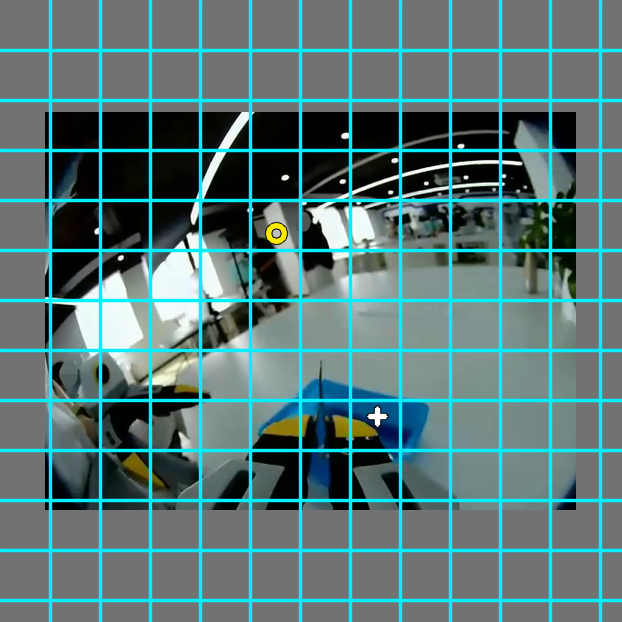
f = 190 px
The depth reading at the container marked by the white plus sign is 0.21 metres.
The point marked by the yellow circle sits 3.88 metres from the camera.
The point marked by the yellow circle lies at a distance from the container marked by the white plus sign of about 4.19 metres.
